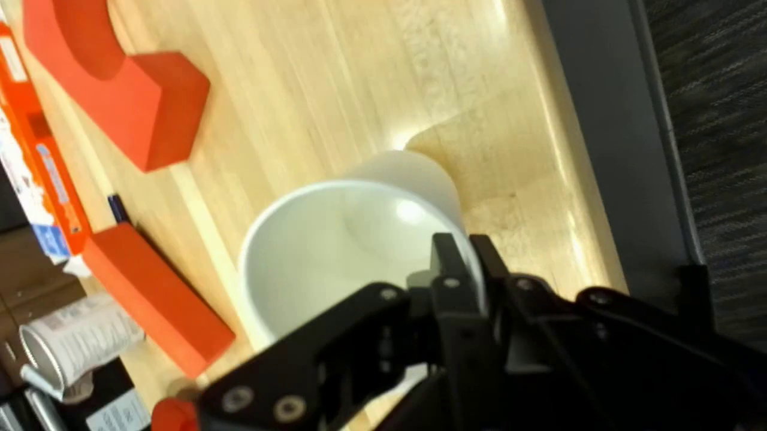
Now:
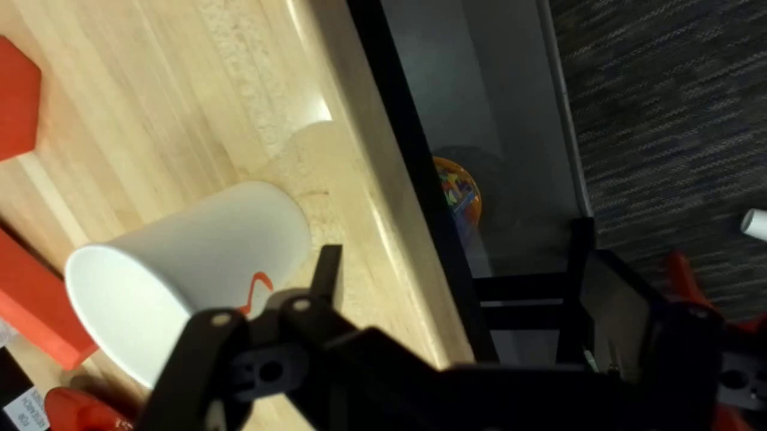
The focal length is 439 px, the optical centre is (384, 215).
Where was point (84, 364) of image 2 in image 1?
[195, 380]
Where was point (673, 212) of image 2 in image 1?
out of view
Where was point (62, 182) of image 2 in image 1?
[209, 192]
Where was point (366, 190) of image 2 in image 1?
[562, 193]
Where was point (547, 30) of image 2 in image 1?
[650, 65]
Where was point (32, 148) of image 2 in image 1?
[186, 158]
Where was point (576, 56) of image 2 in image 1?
[684, 91]
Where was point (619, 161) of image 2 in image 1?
[737, 204]
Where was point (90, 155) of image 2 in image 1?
[245, 164]
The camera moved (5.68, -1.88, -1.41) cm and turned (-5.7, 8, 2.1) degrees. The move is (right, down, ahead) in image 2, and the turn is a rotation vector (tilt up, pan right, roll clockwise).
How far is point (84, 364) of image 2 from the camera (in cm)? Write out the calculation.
Match in image 1: (195, 380)
Lens distortion: small
Corrected for the turn = (195, 380) rotated by (5.7, -8, -2.1) degrees = (131, 350)
Parallax in x = 131 - 84 = 47 px
Pixels from centre = 131 - 384 = -253 px
Depth = (focal length * move right - pixels from centre * move ahead) / parallax = (439 * 5.68 - (-253) * (-1.41)) / 47 = (2493.52 - 356.73) / 47 = 2136.79 / 47 = 45.5 cm
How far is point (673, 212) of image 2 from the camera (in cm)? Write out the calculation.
Match in image 1: out of view, so can't triangulate
Estimated depth: about 105.8 cm
